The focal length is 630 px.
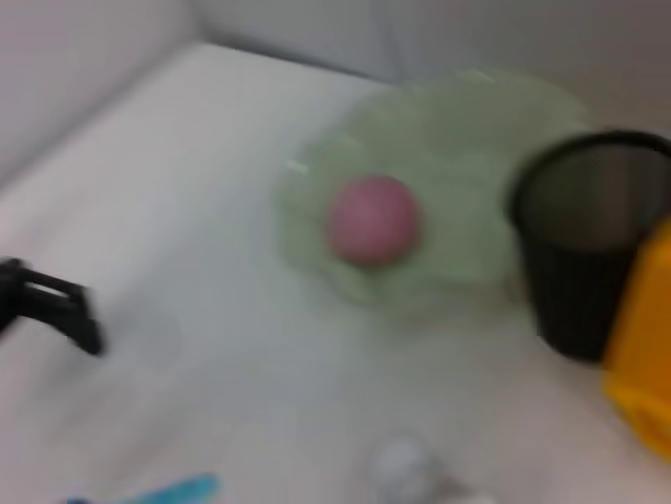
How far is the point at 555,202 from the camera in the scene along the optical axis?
0.356 meters

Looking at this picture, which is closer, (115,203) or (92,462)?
(92,462)

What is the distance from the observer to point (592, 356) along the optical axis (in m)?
0.338

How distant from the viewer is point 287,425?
39.4 centimetres

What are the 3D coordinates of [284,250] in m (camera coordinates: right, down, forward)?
(-0.039, -0.002, 0.427)

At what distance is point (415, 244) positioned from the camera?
1.473 ft

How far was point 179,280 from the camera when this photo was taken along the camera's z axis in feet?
1.708

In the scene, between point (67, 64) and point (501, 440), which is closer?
point (501, 440)

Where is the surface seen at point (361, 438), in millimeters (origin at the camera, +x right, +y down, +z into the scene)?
(11, 107, 370)

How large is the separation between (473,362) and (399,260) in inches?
3.89

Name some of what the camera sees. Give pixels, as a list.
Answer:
- pen holder (592, 242)

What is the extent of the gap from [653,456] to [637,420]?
54 millimetres

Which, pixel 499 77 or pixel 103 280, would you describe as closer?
pixel 499 77

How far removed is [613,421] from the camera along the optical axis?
0.324 meters

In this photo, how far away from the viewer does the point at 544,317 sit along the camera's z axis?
0.331 meters

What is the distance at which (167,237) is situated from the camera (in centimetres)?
56.7

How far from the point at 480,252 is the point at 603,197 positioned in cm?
8.8

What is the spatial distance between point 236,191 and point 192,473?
261mm
